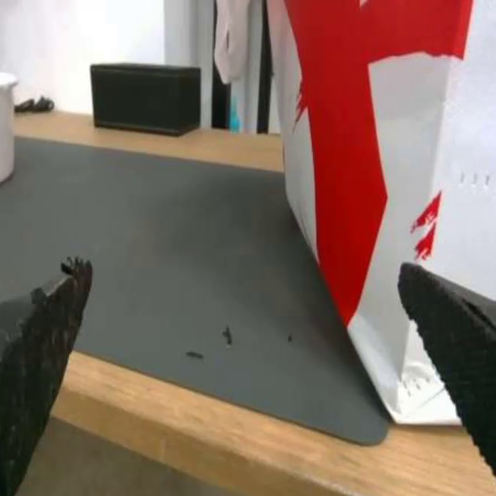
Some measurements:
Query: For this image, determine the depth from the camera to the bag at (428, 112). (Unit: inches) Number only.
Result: 5.9
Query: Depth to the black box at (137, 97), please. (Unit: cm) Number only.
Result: 73.6
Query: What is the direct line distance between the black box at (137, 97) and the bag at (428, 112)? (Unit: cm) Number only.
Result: 67.1
